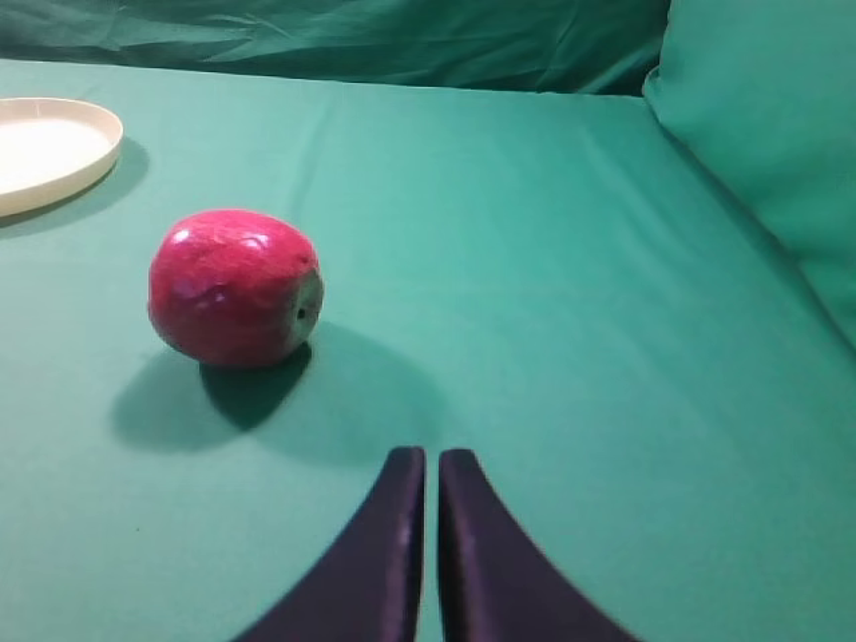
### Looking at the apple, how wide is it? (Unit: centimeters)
7.8 cm.

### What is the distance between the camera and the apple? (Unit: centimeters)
28.9 cm.

